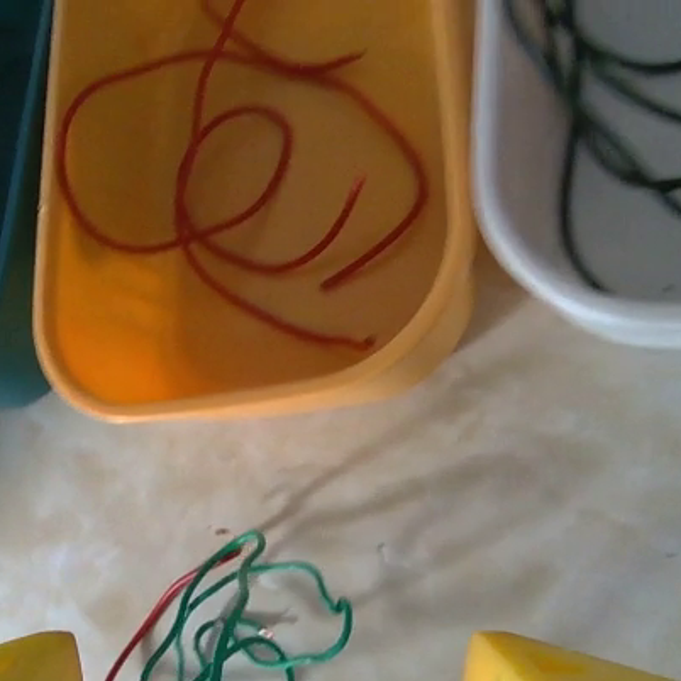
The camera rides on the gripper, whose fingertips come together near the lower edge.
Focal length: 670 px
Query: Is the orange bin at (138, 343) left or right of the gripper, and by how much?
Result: Looks like 5.6 centimetres left.
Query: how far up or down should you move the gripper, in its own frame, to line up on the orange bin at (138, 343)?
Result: Move 2.5 centimetres down.
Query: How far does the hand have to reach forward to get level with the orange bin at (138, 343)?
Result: Approximately 20.4 centimetres.
